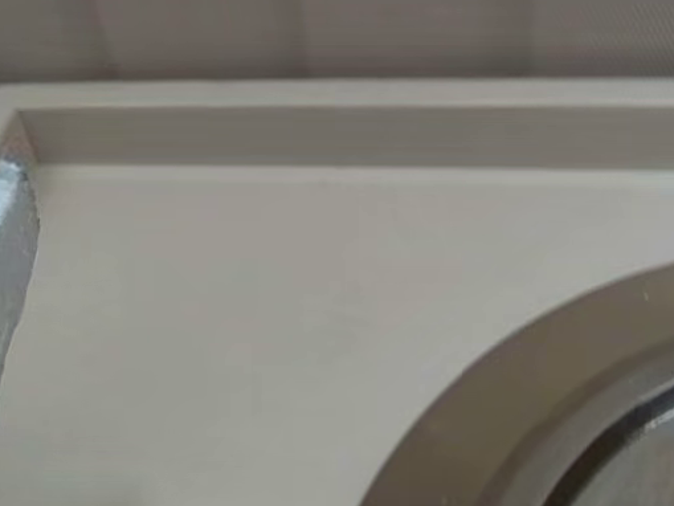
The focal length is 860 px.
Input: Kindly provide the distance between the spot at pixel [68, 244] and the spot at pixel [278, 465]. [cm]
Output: 12.8 centimeters.
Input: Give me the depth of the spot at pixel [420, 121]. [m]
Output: 0.320 meters.
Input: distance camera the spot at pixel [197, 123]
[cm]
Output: 33.0 centimeters.
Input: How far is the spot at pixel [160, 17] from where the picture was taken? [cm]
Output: 33.4 centimeters.
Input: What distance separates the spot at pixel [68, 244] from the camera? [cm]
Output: 31.3 centimeters.
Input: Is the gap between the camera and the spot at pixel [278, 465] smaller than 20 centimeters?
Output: No.
